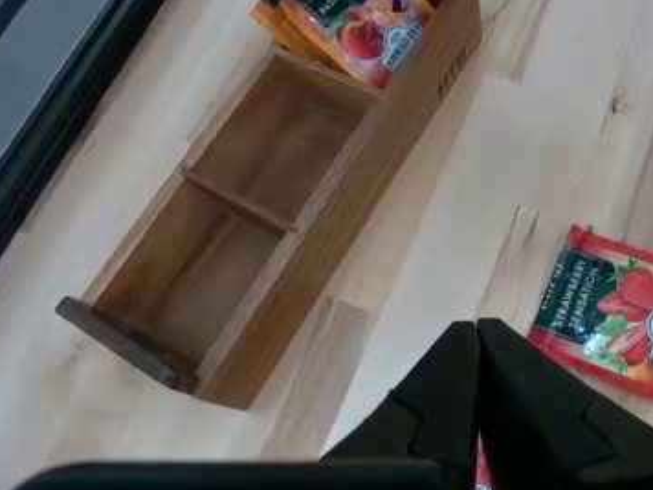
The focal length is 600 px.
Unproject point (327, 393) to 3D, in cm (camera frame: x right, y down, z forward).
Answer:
(0.1, 7.1, 28.8)

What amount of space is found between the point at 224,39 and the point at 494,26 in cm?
17.0

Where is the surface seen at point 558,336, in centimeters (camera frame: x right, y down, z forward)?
(10.6, 4.2, 26.0)

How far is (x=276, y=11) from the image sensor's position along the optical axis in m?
0.301

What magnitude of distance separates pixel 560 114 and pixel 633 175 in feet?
0.168

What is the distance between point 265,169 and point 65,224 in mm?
127

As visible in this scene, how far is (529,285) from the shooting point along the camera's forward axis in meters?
0.275

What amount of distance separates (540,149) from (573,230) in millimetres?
49

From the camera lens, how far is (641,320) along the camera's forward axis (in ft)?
0.817

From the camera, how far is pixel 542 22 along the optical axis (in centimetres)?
32.6

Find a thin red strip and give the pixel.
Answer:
(481, 489)

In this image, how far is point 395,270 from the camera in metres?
0.300

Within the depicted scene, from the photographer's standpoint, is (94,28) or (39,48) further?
(39,48)

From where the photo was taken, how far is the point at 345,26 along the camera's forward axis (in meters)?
0.300

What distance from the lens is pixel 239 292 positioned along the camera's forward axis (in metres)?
0.317

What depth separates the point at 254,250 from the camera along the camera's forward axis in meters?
0.322

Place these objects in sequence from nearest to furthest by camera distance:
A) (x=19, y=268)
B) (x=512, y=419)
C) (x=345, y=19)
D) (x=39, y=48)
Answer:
1. (x=512, y=419)
2. (x=345, y=19)
3. (x=19, y=268)
4. (x=39, y=48)
